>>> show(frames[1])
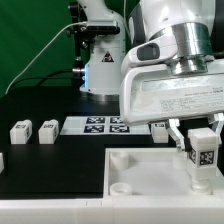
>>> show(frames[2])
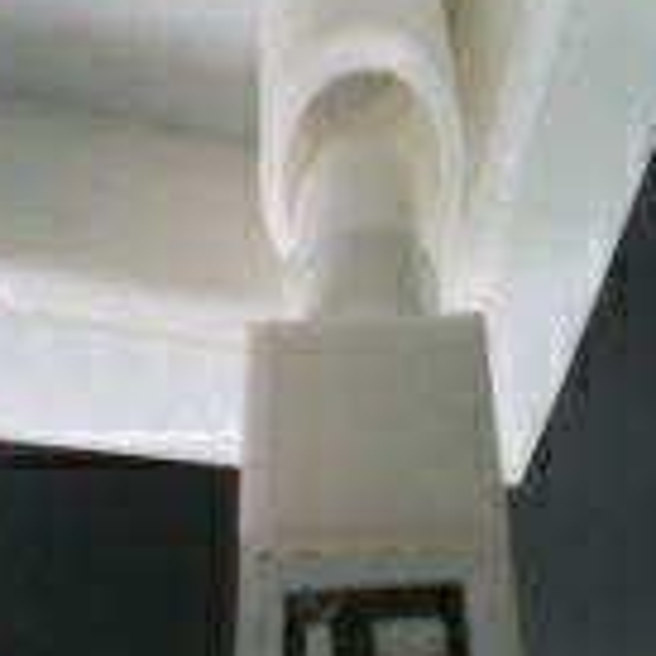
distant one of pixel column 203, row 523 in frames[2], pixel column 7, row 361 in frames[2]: pixel column 203, row 523 in frames[2]
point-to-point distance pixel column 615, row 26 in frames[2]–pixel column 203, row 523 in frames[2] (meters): 0.136
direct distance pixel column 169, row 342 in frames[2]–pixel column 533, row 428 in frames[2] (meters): 0.073
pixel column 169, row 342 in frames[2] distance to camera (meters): 0.139
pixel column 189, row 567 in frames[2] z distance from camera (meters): 0.219
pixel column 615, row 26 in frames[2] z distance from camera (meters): 0.113
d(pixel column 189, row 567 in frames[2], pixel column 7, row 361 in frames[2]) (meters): 0.090
